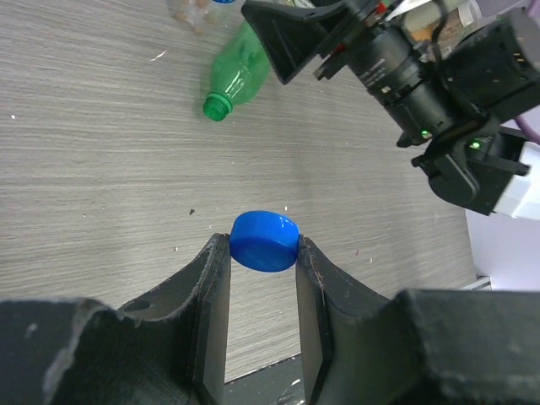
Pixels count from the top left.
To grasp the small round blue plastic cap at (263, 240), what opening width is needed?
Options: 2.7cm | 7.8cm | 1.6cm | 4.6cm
2.7cm
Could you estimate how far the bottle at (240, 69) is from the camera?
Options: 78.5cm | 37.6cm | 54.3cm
37.6cm
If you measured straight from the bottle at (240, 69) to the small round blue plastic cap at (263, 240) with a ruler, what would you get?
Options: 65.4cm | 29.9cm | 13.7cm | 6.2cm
29.9cm
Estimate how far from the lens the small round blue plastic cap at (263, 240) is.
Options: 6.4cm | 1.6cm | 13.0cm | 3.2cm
13.0cm
